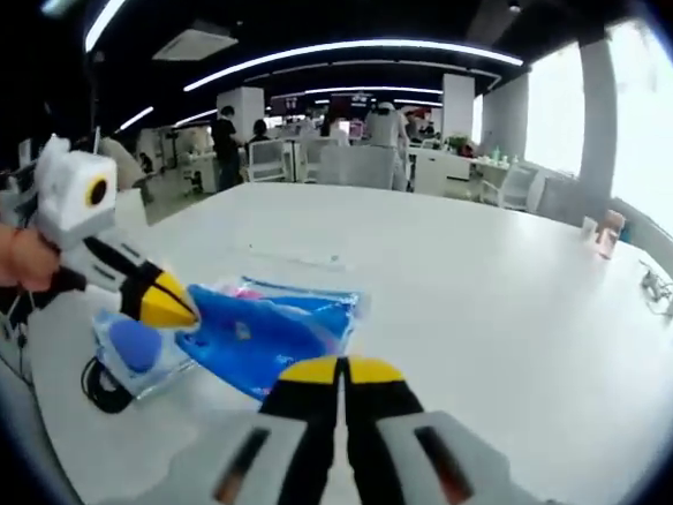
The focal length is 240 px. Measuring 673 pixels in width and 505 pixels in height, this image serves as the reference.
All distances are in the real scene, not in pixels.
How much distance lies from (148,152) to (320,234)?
607.4 centimetres

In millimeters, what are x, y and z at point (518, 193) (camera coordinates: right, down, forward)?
(1960, -636, 2017)

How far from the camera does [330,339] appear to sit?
13.7cm

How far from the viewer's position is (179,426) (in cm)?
16.5

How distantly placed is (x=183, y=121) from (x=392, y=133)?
5.339 metres

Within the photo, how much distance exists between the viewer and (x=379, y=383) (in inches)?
3.46

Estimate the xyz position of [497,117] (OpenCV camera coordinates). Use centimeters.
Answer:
(341.7, -287.2, 369.4)

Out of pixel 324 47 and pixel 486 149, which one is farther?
pixel 486 149

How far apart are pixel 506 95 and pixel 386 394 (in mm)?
5533

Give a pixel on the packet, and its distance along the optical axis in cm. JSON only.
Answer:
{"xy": [261, 333], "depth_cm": 14.7}

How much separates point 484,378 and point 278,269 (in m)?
0.379

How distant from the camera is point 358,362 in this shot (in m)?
0.106

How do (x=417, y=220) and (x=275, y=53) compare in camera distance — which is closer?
(x=417, y=220)

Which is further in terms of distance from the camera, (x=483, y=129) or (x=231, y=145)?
(x=483, y=129)

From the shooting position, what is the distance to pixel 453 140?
2.777 meters

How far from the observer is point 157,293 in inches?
5.79

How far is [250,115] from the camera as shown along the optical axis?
4990 mm

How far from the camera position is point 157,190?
4.063m
